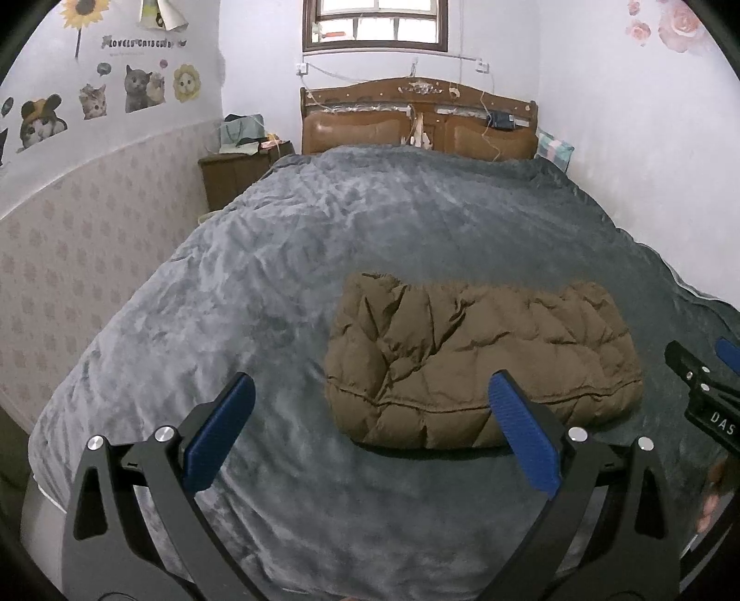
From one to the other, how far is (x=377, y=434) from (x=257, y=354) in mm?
260

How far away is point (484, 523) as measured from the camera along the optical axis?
240 mm

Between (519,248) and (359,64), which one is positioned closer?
(519,248)

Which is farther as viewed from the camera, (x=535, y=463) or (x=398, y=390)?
(x=398, y=390)

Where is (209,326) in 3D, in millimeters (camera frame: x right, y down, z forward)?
(-323, 56, 491)

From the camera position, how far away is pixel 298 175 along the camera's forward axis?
137.7 cm

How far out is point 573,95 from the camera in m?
1.049

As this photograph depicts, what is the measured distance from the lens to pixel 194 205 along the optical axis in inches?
71.12

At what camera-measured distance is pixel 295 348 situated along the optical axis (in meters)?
0.475

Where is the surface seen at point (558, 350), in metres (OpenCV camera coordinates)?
(0.260, 0.074, 0.332)

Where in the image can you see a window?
(374, 23)

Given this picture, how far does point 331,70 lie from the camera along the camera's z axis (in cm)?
158.8

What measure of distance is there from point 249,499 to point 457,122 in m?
2.182

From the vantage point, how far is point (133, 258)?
1307 millimetres

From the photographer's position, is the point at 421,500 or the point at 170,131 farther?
the point at 170,131

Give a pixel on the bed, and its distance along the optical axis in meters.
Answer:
(323,241), 0.784 meters

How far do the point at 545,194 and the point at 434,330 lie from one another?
4.205ft

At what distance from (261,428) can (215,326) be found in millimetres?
244

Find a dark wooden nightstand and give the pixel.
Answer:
[233, 178]

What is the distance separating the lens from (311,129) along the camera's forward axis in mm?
1828

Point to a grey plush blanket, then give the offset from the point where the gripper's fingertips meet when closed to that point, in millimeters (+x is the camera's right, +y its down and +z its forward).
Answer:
[287,287], offset (-191, -59, 483)
